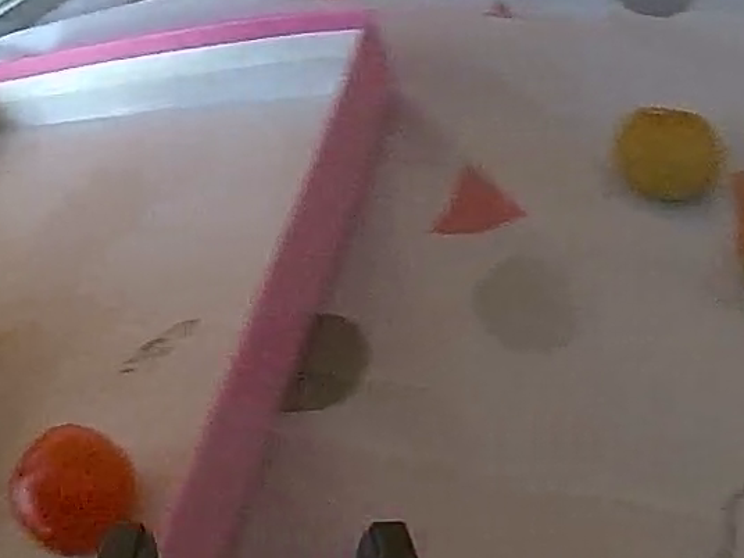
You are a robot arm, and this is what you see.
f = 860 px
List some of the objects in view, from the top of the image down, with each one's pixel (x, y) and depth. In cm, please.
yellow round fruit: [664, 154]; 19.9 cm
red tomato: [72, 485]; 18.3 cm

